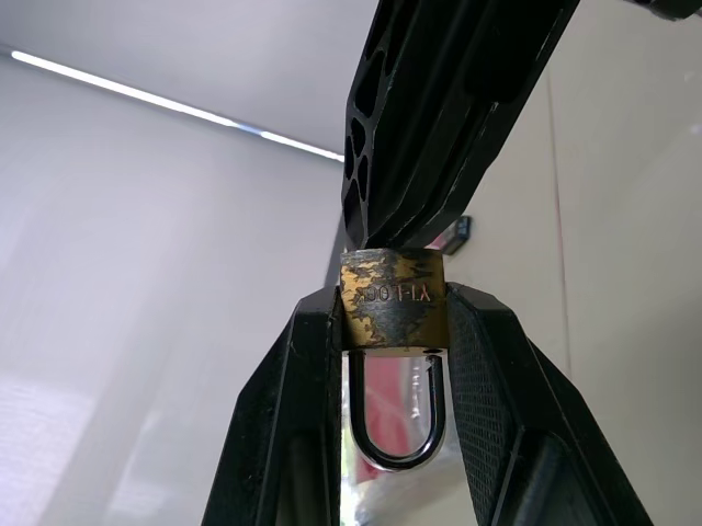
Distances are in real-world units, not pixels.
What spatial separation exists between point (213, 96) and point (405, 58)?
0.849 metres

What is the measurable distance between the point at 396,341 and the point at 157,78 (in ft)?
2.887

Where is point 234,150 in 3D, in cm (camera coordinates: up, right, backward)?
(21.2, -22.1, -81.2)

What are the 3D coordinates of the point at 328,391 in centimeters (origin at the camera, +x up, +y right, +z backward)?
(-1.9, -0.3, -6.4)

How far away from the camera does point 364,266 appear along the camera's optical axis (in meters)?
0.095

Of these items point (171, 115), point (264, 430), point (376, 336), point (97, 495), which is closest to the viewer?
point (264, 430)

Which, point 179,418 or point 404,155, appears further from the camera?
point 179,418

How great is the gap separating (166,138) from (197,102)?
98mm

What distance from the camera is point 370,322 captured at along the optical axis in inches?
3.63

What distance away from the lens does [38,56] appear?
0.785 m

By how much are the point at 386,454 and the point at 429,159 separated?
0.065 meters

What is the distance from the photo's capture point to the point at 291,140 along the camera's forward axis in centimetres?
84.6

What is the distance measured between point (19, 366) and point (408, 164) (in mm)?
697

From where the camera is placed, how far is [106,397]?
0.588m

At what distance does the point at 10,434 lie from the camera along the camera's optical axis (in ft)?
1.793

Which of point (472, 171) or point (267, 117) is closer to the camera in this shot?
point (472, 171)

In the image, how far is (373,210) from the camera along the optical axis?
93mm

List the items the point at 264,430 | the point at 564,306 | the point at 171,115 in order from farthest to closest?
the point at 171,115
the point at 564,306
the point at 264,430

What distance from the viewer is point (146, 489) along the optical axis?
22.03 inches

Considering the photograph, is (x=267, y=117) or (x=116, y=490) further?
(x=267, y=117)

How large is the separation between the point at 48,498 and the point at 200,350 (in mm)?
251

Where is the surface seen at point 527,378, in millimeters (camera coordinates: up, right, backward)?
(-17, 26, -64)

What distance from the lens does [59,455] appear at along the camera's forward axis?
55.2cm
